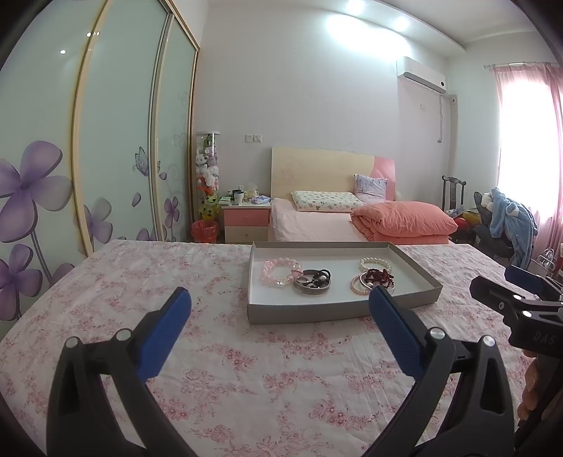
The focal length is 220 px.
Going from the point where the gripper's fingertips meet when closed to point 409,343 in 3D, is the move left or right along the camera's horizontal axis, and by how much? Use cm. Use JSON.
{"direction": "right", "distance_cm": 4.9}

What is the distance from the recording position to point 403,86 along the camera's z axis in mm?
2020

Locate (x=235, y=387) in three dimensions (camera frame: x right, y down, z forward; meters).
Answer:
(-0.046, 0.162, 0.174)

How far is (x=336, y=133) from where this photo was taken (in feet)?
7.217

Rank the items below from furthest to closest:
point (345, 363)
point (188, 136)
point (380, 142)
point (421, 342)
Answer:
1. point (380, 142)
2. point (188, 136)
3. point (345, 363)
4. point (421, 342)

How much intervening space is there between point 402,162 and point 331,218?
4.900 ft

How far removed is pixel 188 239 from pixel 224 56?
2118 mm

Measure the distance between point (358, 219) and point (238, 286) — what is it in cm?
144.0

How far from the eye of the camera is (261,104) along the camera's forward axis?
203.1 cm

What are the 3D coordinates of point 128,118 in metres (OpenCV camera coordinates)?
(-0.910, -0.661, 0.925)

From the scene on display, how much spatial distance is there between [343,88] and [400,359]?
2656 mm

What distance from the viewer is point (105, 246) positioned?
44.2cm

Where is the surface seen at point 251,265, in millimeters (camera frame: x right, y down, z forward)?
(-51, 62, 371)

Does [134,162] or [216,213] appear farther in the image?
[216,213]

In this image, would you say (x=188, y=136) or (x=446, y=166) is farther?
(x=446, y=166)

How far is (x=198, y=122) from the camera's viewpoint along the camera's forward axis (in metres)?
2.016

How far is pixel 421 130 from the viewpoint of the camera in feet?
7.333

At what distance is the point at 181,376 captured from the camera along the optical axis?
0.574 feet

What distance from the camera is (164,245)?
48.2cm

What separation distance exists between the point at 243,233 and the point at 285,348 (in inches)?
74.87

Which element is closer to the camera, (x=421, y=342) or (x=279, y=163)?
(x=421, y=342)

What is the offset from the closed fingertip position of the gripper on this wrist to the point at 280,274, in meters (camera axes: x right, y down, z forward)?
(0.000, 0.047, 0.260)

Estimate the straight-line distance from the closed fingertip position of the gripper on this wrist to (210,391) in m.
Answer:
0.151

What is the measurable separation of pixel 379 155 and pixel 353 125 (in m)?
0.483

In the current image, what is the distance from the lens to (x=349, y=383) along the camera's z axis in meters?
0.179

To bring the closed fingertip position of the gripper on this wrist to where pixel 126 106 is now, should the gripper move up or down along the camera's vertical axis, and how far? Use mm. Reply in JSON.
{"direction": "up", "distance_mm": 757}

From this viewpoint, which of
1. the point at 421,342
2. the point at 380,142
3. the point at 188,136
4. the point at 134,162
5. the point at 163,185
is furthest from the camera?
the point at 380,142
